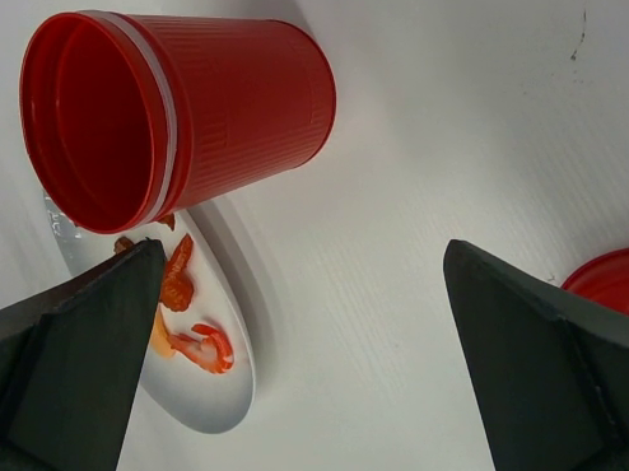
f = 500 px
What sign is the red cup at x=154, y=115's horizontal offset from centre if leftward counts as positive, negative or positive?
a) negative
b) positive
b
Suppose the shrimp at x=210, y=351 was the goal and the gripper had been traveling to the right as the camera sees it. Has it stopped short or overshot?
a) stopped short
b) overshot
b
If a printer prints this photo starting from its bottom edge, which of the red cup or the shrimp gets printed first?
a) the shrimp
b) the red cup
a
